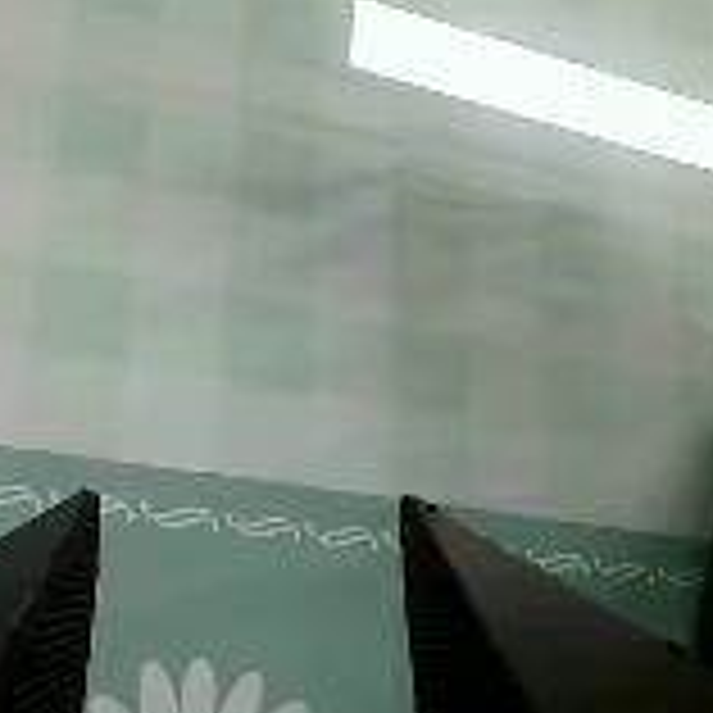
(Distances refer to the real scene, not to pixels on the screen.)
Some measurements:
How far is pixel 529,306 located from pixel 106,361?
20.5 cm

Camera-to-pixel 669,174 range?
58.3 cm

How distant is pixel 292,529 from pixel 106,401?
9.0 cm

Camera-to-pixel 274,560 range?
43.1 cm

